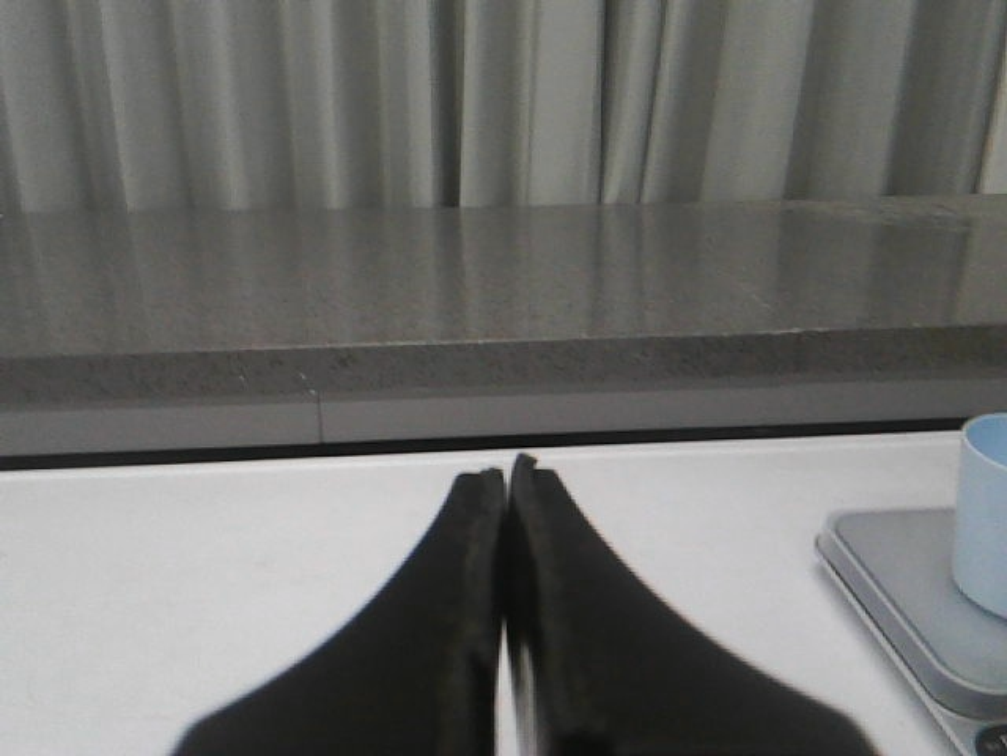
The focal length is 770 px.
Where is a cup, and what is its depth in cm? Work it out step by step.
Location: (981, 515)
Endpoints: (979, 416), (979, 604)
Size in the image = 604 - 416 = 188 px
Real size ≈ 9.3 cm
Distance from the camera = focal length × real size / size in the image = 770 × 9.3 / 188 = 38.1 cm
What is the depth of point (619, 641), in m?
0.072
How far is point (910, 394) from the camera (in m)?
0.635
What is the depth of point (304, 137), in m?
1.108
